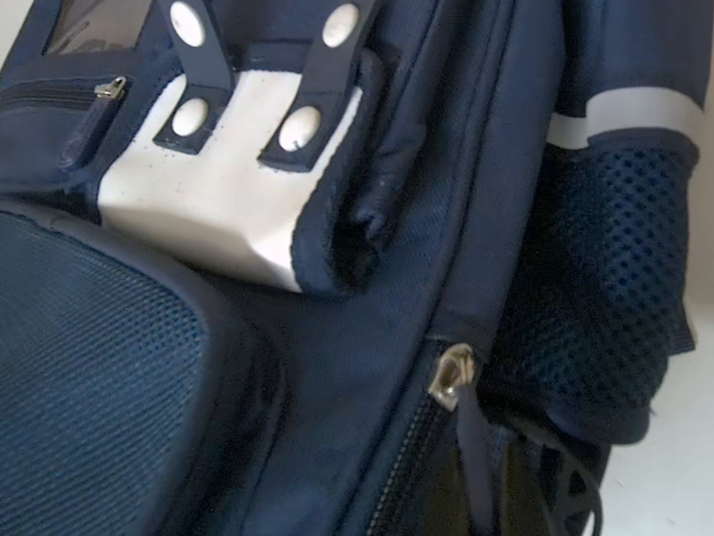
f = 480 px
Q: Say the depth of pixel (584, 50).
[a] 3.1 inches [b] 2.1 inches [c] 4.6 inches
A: c
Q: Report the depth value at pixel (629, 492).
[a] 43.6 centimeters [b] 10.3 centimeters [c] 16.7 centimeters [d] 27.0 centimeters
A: c
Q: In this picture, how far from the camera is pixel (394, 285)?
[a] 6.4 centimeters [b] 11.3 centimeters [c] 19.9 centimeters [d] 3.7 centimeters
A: b
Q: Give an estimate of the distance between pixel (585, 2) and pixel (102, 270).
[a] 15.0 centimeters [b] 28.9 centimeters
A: a
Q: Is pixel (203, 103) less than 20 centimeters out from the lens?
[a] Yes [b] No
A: a
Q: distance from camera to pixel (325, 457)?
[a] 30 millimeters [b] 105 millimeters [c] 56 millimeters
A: b
